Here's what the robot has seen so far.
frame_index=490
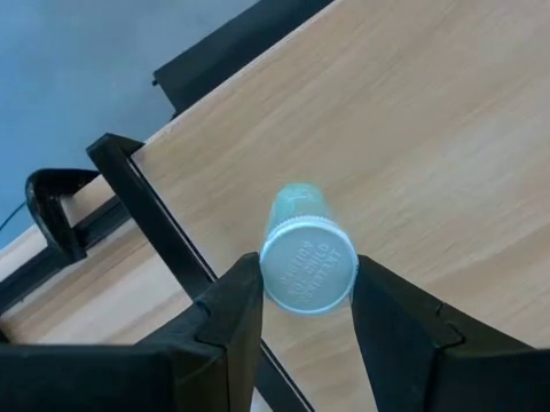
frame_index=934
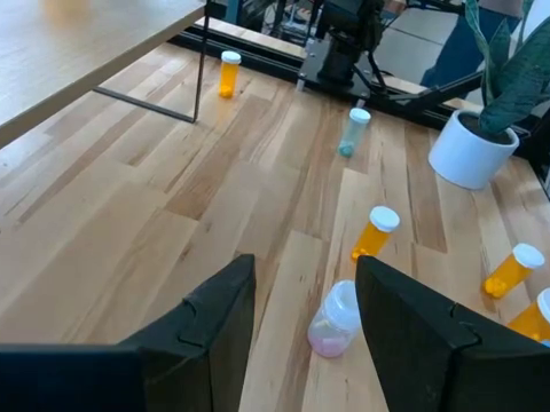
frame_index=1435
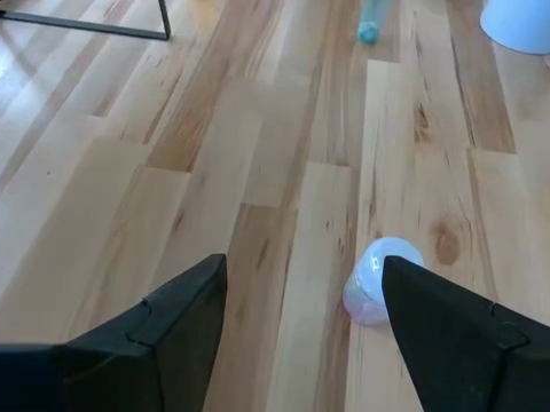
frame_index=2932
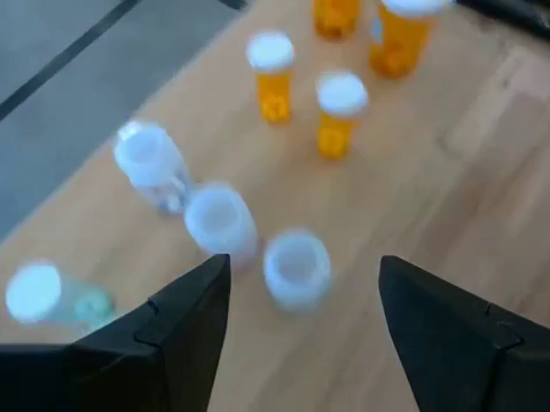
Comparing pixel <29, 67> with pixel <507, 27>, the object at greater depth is pixel <29, 67>.
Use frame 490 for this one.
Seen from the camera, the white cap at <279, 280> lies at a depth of 100 mm.
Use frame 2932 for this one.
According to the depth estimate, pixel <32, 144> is 1419 mm from the camera.
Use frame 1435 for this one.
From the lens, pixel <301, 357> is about 222 mm away.
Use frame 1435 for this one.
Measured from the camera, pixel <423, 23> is 413 mm away.
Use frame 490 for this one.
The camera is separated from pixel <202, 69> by 648 mm.
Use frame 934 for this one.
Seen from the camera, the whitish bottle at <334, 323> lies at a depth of 263 mm.
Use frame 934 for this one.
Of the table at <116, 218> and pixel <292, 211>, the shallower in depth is the table at <116, 218>.
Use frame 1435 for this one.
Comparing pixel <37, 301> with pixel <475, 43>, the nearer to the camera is pixel <37, 301>.
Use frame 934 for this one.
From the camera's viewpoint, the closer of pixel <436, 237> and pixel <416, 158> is pixel <436, 237>.
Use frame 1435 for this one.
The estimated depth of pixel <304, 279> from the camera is 248 mm.
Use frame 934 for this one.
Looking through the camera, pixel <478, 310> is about 361 mm away.
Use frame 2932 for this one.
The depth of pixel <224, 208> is 188 mm.
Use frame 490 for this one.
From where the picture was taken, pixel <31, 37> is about 1151 mm away.
